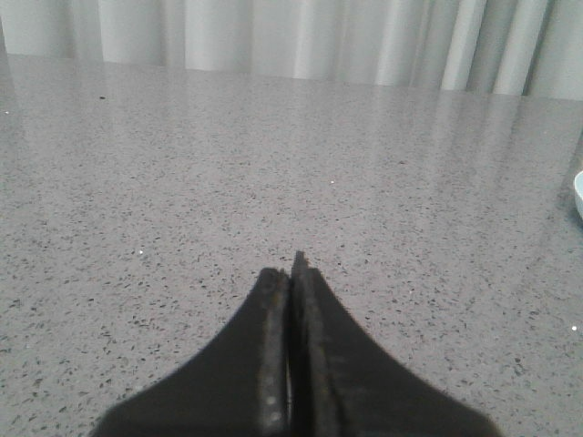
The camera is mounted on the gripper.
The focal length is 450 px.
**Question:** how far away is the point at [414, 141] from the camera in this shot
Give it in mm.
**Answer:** 471 mm

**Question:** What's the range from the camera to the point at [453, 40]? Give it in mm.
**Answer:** 691 mm

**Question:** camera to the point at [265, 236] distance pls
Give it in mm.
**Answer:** 281 mm

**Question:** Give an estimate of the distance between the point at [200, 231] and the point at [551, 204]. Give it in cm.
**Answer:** 27.2 cm

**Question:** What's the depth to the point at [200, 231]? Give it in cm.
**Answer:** 28.0 cm

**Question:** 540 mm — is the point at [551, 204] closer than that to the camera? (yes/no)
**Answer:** yes

